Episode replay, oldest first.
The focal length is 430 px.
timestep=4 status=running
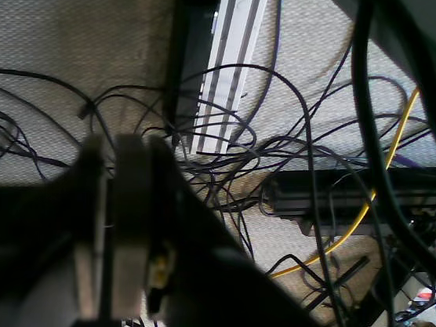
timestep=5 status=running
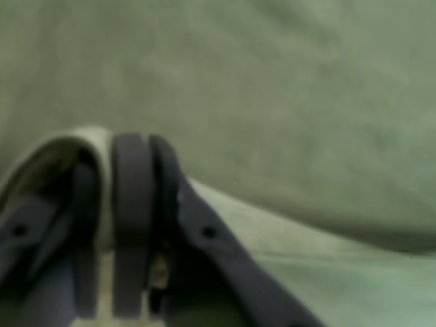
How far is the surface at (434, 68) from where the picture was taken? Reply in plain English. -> 34.3 centimeters or so.
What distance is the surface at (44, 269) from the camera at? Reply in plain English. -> 7.7 centimeters from the camera.
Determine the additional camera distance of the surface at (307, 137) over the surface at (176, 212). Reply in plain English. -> The surface at (307, 137) sits 18.3 centimeters further back.
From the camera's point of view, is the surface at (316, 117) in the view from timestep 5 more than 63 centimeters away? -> Nope
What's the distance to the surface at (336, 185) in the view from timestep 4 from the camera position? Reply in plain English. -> About 87.7 centimeters.
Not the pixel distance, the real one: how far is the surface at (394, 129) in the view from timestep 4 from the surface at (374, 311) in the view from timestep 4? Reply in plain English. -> That's roughly 51.8 centimeters.
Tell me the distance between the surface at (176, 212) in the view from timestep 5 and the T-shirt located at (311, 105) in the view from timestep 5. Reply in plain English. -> My estimate is 20.8 centimeters.
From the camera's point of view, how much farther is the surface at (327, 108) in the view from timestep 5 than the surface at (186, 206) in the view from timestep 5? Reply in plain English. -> Depth difference is 19.5 centimeters.
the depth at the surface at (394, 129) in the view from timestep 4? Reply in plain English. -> 84.0 centimeters.
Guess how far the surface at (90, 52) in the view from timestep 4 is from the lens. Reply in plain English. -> Approximately 60.8 centimeters.
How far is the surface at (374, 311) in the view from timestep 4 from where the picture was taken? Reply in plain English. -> It's 113.3 centimeters away.
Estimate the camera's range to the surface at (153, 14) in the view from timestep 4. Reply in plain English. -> Somewhere near 59.5 centimeters.
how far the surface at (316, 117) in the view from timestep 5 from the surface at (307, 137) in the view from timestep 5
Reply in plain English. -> It's about 1.6 centimeters.
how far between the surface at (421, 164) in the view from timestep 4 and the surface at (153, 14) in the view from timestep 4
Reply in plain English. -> Best guess: 60.4 centimeters.
